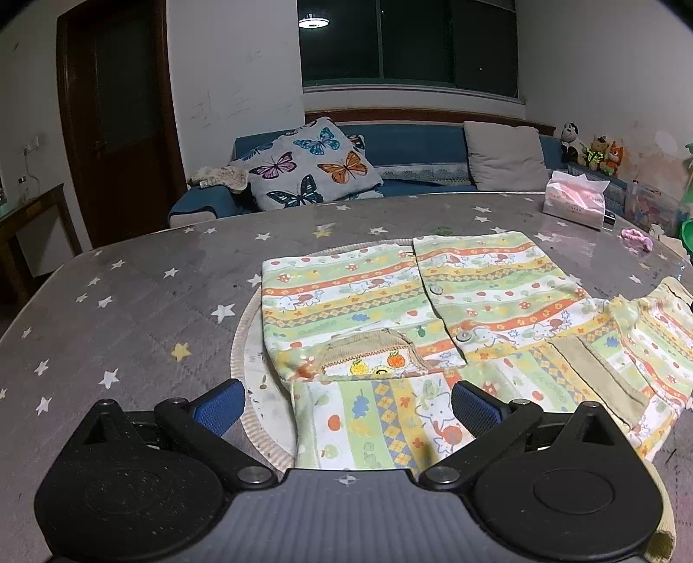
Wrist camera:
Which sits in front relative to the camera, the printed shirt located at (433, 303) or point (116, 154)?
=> printed shirt located at (433, 303)
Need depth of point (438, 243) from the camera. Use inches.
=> 15
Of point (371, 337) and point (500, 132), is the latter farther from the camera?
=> yes
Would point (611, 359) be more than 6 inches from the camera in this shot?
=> yes
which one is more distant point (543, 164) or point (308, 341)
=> point (543, 164)
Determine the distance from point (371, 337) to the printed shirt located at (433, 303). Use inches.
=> 3
